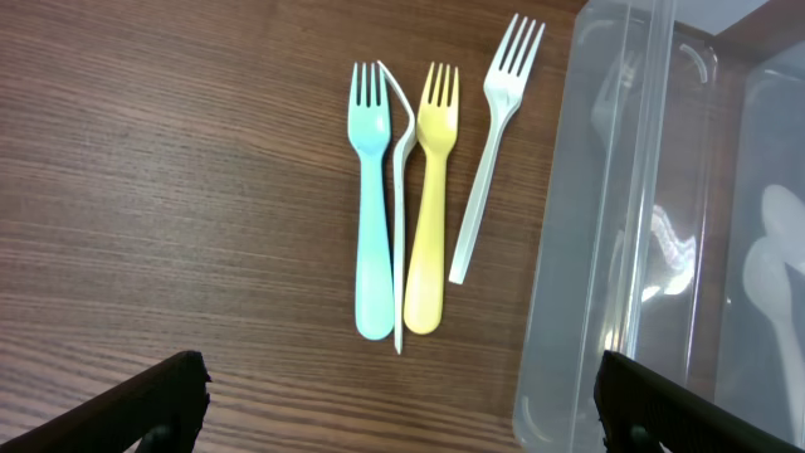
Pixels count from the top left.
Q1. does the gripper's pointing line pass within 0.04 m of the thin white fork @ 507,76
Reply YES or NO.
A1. NO

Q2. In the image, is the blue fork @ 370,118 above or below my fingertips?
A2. above

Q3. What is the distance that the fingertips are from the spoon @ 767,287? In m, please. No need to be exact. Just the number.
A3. 0.31

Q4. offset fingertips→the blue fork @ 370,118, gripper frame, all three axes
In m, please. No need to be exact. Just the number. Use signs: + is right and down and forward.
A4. [-0.02, -0.02, +0.17]

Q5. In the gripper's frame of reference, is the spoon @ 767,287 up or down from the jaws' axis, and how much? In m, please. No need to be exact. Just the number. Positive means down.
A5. +0.09

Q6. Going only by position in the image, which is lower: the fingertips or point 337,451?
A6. point 337,451

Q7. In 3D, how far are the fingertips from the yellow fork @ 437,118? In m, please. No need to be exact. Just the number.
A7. 0.18

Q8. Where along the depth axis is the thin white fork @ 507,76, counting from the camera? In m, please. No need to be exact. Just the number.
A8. 0.26

